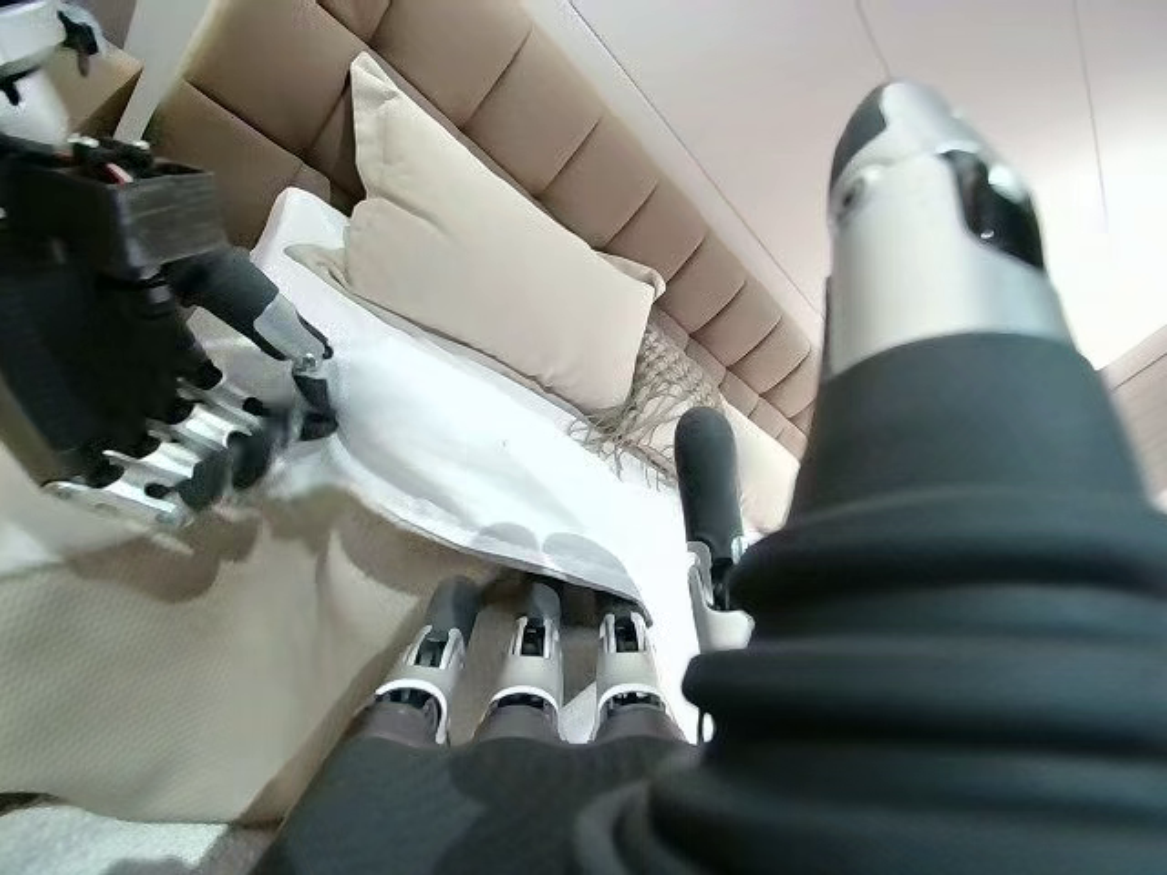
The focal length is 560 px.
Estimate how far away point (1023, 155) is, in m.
1.358
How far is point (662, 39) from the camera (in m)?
1.087
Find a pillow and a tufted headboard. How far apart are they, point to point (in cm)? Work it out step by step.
Pillow: pixel (447, 247), depth ≈ 81.9 cm
Tufted headboard: pixel (258, 113), depth ≈ 83.2 cm
Offset across the image ≈ 34.9 cm
Depth offset = 83.2 - 81.9 = 1.3 cm
Straight-line distance = √(offset across the image² + depth offset²) = √(34.9² + 1.3²) = 34.9 cm
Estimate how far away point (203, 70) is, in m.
0.789
